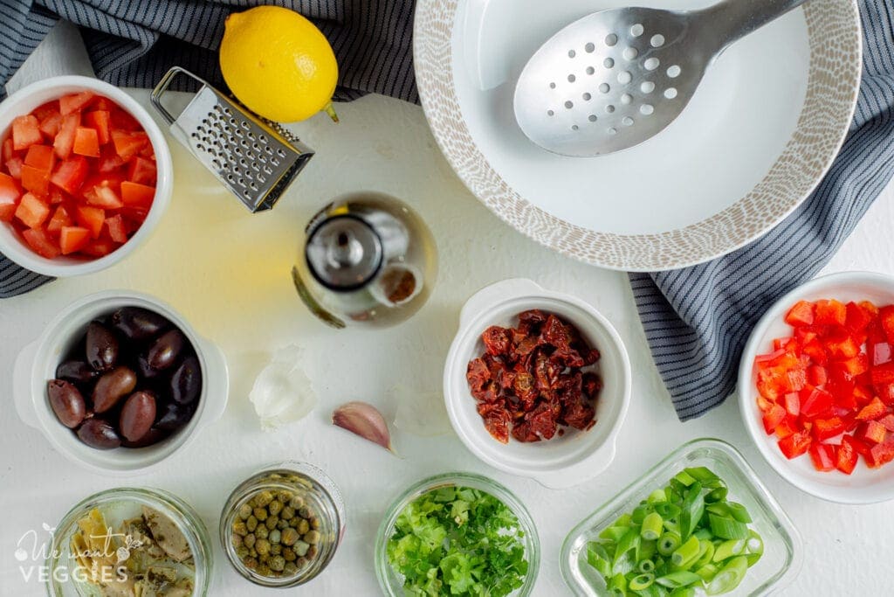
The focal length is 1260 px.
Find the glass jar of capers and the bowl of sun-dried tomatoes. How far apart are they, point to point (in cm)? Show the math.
Glass jar of capers: at (283, 524), depth ≈ 74.2 cm
Bowl of sun-dried tomatoes: at (537, 383), depth ≈ 74.1 cm
Gap in the image plane ≈ 17.2 cm
Depth gap = 74.2 - 74.1 = 0.1 cm
Straight-line distance = √(gap in the image plane² + depth gap²) = √(17.2² + 0.1²) = 17.2 cm
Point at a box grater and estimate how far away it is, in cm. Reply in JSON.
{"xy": [236, 143], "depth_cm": 72.8}
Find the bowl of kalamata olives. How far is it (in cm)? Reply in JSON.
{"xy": [119, 382], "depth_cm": 71.3}
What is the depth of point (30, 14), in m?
0.73
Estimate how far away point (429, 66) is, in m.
0.69
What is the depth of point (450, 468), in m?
0.77
